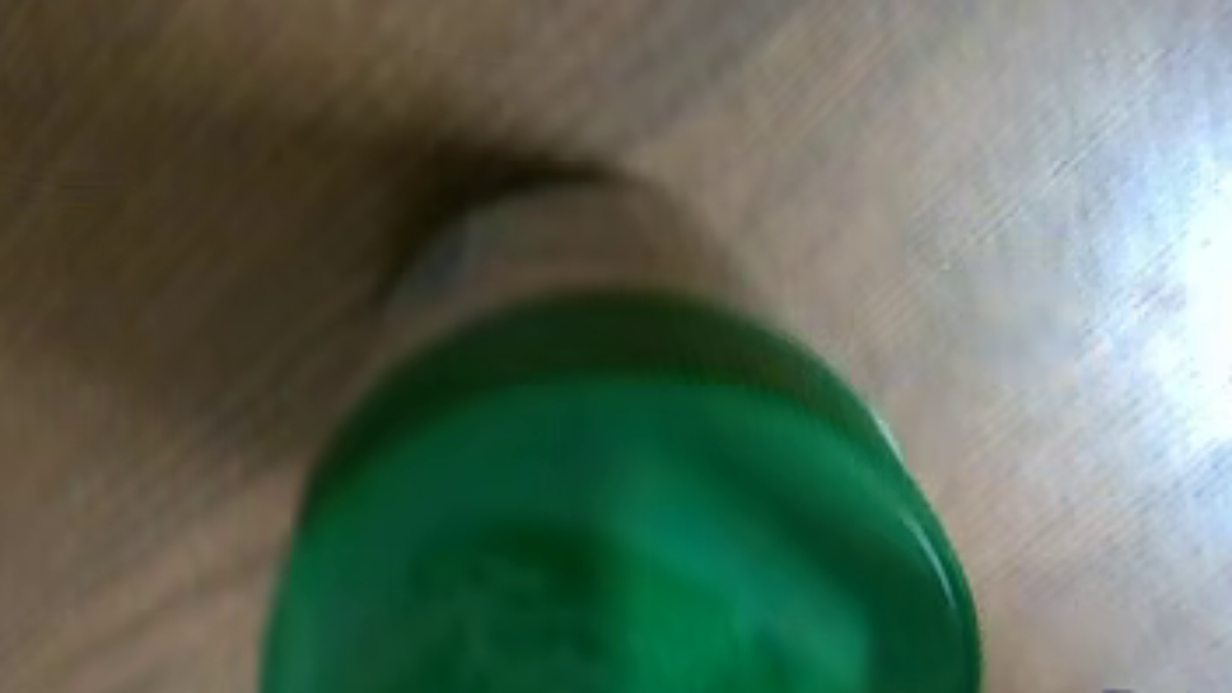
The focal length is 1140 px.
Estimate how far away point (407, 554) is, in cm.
9.7
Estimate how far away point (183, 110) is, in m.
0.170
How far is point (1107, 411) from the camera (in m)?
0.180
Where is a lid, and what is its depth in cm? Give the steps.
Location: (614, 631)
Opposite edges: (267, 629), (978, 629)
Apparent span = 978 − 267 = 711 px
Physical span ≈ 6.2 cm
Depth = focal length × physical span / apparent span = 1140 × 6.2 / 711 = 9.9 cm
